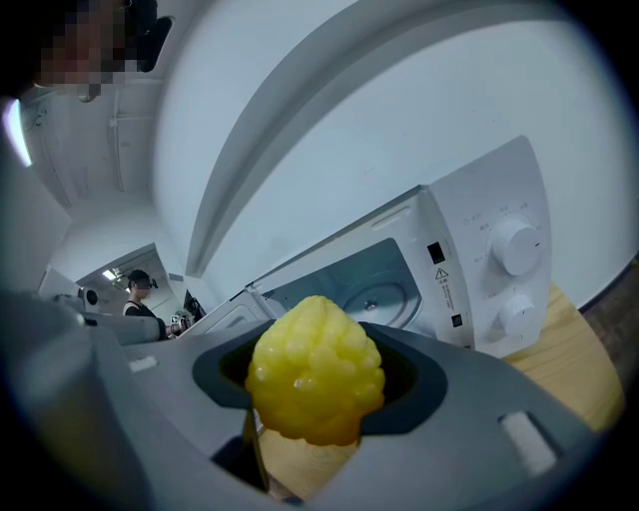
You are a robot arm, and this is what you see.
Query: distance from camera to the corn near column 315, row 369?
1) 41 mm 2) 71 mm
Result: 2)
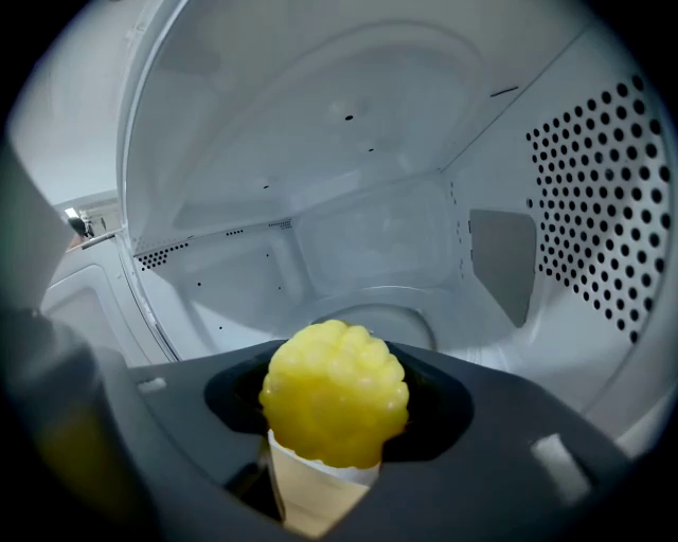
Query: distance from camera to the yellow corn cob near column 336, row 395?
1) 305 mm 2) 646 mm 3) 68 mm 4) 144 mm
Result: 3)
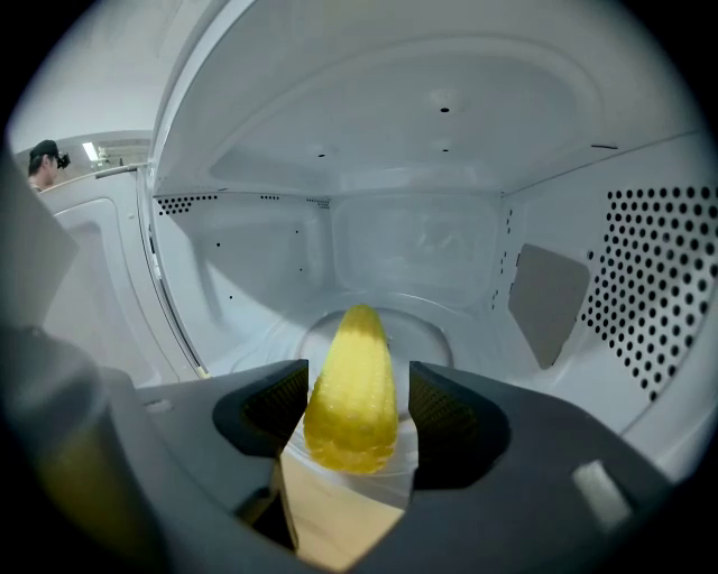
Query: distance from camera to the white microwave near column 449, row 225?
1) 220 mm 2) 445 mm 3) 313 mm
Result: 1)
